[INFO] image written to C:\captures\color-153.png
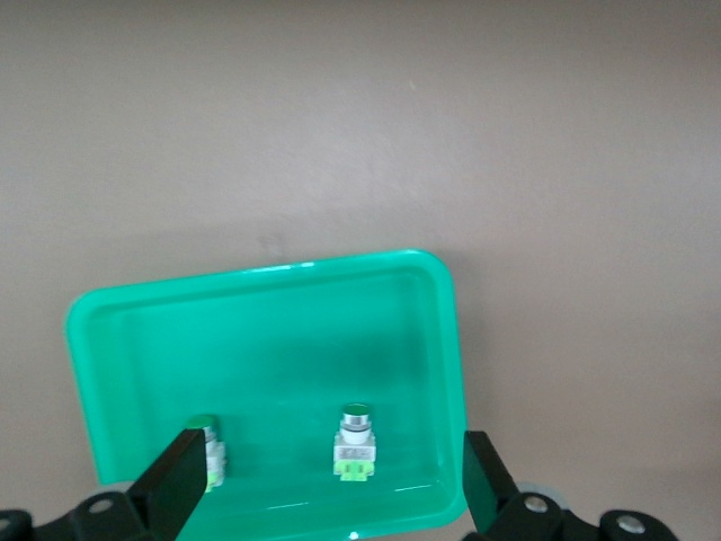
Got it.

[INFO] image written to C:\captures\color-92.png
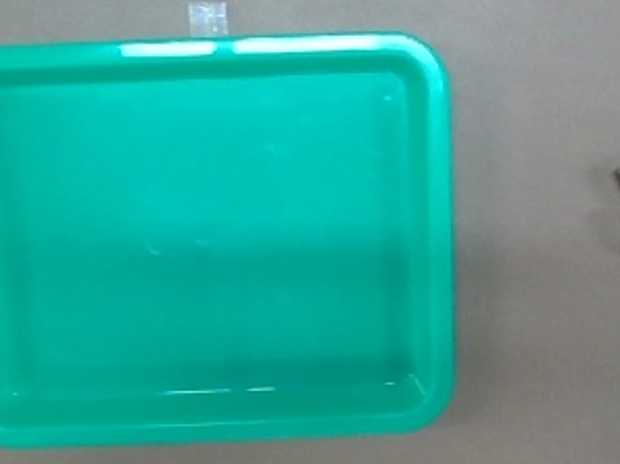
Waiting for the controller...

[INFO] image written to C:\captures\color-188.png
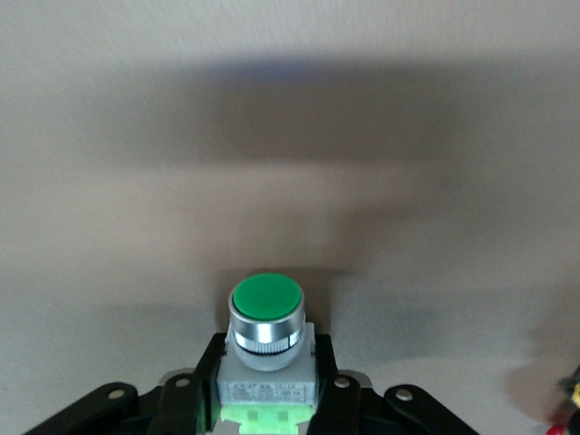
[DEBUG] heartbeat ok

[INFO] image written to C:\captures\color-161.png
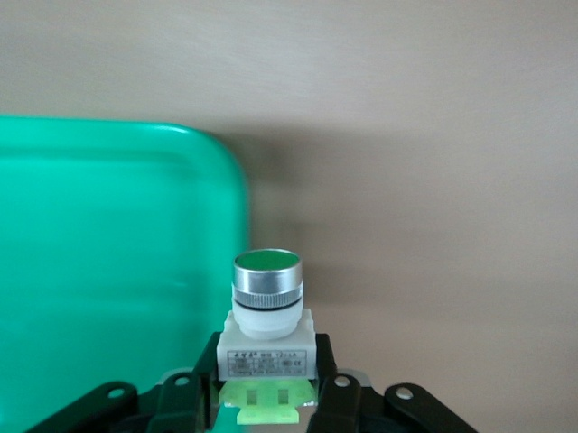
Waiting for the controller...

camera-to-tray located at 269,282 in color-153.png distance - 37.5 centimetres
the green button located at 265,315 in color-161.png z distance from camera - 13.6 centimetres
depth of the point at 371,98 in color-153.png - 37.8 centimetres
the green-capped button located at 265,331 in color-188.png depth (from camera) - 11.7 centimetres
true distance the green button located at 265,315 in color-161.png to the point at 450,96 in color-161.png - 16.8 centimetres
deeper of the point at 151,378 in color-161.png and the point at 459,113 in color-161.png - The point at 151,378 in color-161.png
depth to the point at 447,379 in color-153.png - 38.8 centimetres
